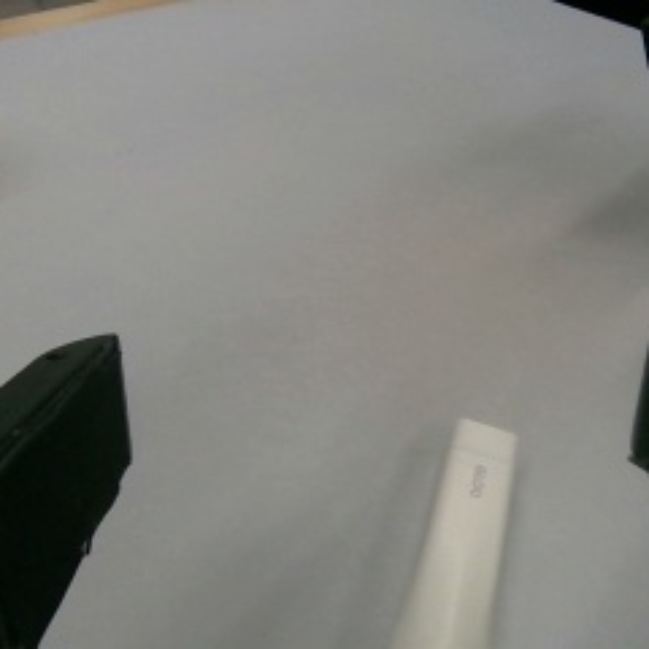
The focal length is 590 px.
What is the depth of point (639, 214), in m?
0.294
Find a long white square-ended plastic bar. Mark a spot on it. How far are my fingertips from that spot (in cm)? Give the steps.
Where the fingertips would meet: pixel (366, 363), depth ≈ 11.4 cm
Long white square-ended plastic bar: pixel (458, 542), depth ≈ 14.9 cm
Ahead = object depth − fingertip depth = 14.9 − 11.4 = 3.5 cm
Right of the fingertips ≈ 2.6 cm
Down from the fingertips ≈ 4.8 cm
Straight-line distance = √(ahead² + right² + down²) = √(3.5² + 2.6² + 4.8²) = 6.5 cm
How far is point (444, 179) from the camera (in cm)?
30.6
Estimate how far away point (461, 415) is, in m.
0.203
